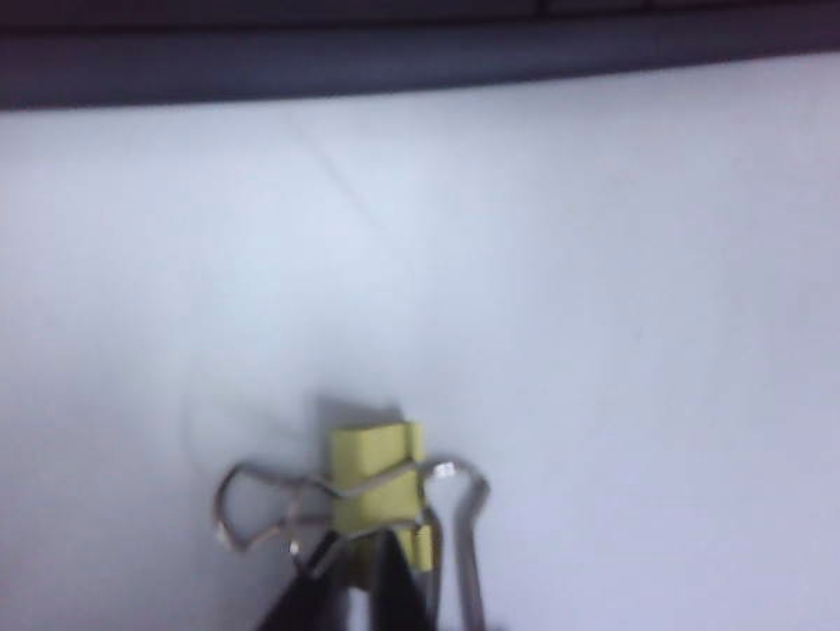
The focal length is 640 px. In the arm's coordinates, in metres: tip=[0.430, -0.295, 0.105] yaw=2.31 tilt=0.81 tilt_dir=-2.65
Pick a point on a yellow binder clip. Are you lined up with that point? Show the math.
Yellow binder clip: pixel (377, 466)
Going straight down, the gripper lands at: (355, 544)
Offset right in the picture ≈ 0.003 m
Offset up in the picture ≈ 0.012 m
Picture right, in the arm's axes = (cos(yaw), sin(yaw)) = (cos(2.31), sin(2.31)) = (-0.674, 0.739)
Picture up, in the arm's axes = (-sin(yaw), cos(yaw)) = (-0.739, -0.674)
Move = offset right · picture right + offset up · picture up = 0.003 · (-0.674, 0.739) + 0.012 · (-0.739, -0.674) = (-0.011, -0.006) m
New position = tip + move = (0.430, -0.295) + (-0.011, -0.006) = (0.419, -0.301) m
Distance to move = √((-0.011)² + (-0.006)²) = 0.013 m
Lined up (within 0.02 m)? 0.013 < 0.02, so yes
